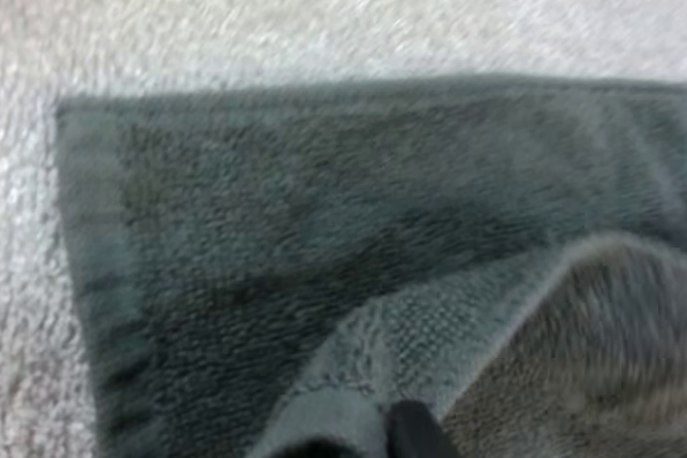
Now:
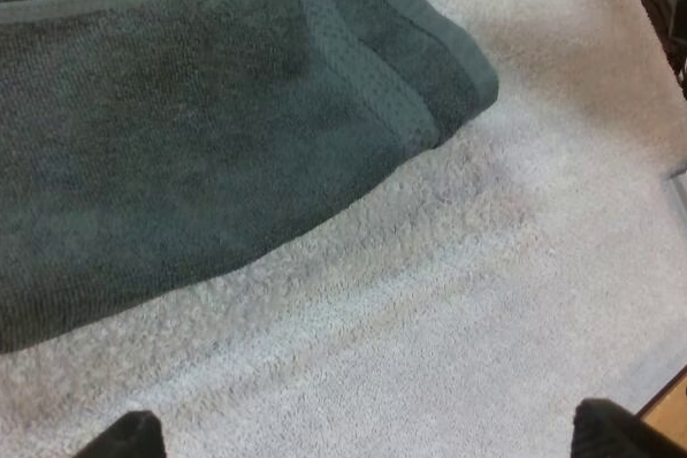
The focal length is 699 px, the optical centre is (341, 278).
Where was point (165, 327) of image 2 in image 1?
out of view
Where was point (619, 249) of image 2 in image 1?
out of view
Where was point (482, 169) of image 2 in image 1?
out of view
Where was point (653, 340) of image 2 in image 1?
out of view
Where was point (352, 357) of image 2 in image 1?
out of view
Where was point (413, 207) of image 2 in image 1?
out of view
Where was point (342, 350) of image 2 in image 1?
out of view
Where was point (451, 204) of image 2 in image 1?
out of view
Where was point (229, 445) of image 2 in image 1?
out of view
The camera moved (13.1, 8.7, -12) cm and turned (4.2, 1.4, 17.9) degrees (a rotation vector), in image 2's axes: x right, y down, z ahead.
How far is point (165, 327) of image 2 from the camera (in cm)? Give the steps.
In image 1: out of view, so can't triangulate
Estimated depth ≈ 29.5 cm
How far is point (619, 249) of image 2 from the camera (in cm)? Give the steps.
In image 1: out of view, so can't triangulate
Estimated depth ≈ 48.0 cm
